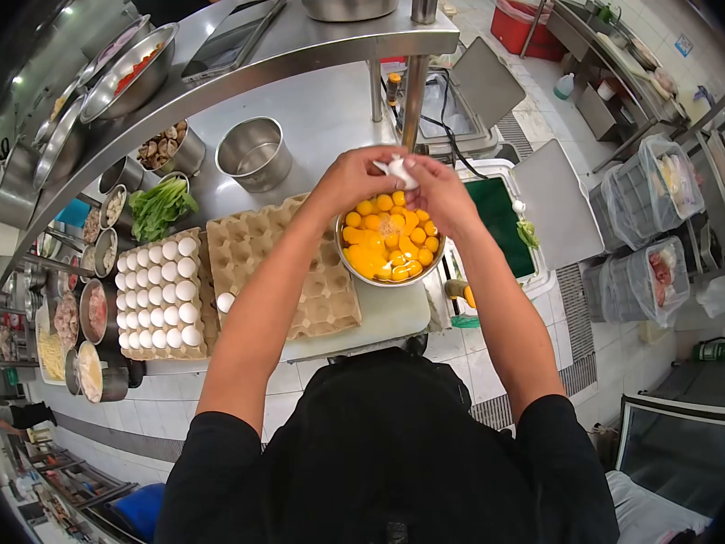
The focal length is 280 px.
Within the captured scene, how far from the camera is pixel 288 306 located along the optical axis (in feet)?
1.091

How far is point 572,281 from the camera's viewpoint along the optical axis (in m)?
1.467

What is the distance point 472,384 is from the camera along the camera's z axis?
1.392 meters

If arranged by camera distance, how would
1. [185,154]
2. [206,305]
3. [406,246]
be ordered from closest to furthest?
[406,246]
[206,305]
[185,154]

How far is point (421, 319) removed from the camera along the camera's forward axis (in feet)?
1.869

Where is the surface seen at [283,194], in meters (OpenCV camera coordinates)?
(-0.216, -0.210, 0.718)

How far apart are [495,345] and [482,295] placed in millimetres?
73

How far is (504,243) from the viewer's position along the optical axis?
1156mm

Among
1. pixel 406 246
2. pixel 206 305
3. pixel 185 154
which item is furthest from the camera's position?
pixel 185 154

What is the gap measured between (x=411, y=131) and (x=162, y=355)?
68.8 centimetres

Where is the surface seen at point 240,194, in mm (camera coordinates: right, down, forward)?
(-339, -215, 699)

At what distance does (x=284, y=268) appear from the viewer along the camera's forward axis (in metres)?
0.328

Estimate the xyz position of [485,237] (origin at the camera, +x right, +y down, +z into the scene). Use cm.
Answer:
(15.6, -4.4, 32.7)

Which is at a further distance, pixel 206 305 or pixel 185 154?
pixel 185 154

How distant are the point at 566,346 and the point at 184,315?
1872 mm

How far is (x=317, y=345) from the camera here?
0.570m

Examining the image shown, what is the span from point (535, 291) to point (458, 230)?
609mm

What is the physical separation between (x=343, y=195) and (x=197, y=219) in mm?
571

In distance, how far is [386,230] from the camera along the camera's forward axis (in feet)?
1.634

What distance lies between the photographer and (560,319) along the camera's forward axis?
1.383m

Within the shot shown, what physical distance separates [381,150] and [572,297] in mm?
1737

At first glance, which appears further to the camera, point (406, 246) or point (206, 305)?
point (206, 305)
